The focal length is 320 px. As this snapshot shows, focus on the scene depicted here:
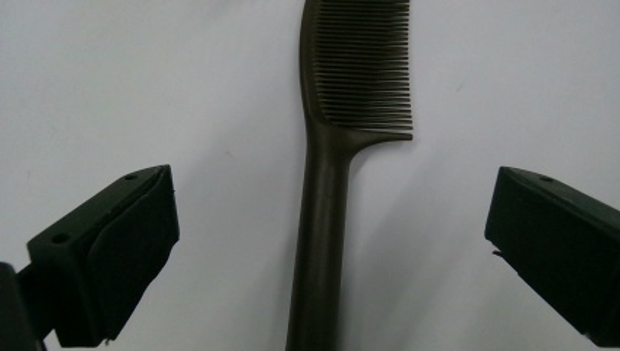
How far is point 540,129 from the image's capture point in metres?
0.136

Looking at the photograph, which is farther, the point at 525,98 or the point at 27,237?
the point at 27,237

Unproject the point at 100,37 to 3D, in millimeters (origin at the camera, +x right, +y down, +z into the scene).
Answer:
(-123, -81, 184)

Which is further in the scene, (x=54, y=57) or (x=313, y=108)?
(x=54, y=57)

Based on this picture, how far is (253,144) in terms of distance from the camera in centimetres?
15.4

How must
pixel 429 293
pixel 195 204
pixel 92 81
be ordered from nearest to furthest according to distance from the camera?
pixel 429 293 < pixel 195 204 < pixel 92 81

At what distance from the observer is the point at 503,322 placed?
0.401 ft

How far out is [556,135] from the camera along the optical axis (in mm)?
134

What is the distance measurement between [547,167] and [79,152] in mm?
226

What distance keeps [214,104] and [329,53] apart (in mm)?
64

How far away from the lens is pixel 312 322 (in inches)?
4.82

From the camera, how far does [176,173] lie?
0.516ft

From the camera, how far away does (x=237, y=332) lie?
136 mm

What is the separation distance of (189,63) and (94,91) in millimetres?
57

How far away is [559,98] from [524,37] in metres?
0.033

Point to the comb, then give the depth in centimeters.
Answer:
[342,146], 13.6 centimeters

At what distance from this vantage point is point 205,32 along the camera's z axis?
0.173 meters

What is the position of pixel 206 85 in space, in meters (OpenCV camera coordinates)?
(-0.054, -0.047, 0.166)
